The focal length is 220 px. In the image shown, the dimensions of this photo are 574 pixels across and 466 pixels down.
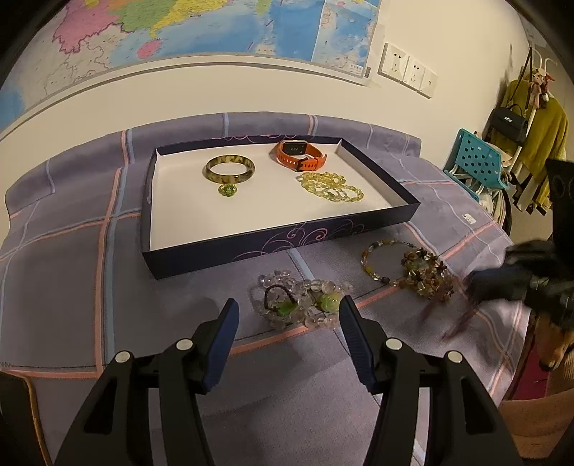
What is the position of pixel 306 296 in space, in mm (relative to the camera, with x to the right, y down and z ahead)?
(15, 37, 164)

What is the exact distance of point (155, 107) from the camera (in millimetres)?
250

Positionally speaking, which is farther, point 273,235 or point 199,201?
point 199,201

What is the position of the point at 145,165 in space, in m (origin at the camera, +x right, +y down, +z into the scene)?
(-0.198, -0.114, 0.243)

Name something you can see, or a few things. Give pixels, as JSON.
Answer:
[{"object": "green ring", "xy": [227, 189]}]

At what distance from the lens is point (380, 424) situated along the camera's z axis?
1.71 inches

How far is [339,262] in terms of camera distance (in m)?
0.19

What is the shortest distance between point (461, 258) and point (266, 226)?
26.1 cm

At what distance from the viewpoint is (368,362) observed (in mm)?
70

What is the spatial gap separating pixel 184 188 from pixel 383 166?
0.34 meters

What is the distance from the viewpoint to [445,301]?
0.586ft

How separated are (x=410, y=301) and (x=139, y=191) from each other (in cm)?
31.0

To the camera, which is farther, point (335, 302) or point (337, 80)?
point (337, 80)

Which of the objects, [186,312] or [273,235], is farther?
[273,235]

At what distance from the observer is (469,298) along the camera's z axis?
0.610ft

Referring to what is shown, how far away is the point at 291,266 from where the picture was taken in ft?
0.60

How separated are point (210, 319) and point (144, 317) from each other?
0.165ft

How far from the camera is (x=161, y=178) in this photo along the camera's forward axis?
23.0 centimetres
